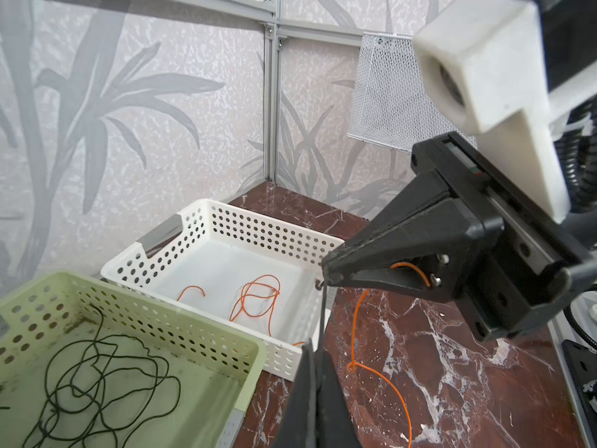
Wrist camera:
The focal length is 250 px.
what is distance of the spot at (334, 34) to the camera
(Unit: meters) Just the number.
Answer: 0.561
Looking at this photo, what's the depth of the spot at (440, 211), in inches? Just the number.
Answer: 4.6
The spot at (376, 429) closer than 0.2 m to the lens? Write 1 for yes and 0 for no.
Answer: 0
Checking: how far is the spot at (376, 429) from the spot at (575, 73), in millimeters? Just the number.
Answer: 353
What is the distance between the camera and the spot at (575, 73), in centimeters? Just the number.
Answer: 6.4
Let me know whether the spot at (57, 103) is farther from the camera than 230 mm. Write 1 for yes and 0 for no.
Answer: 1
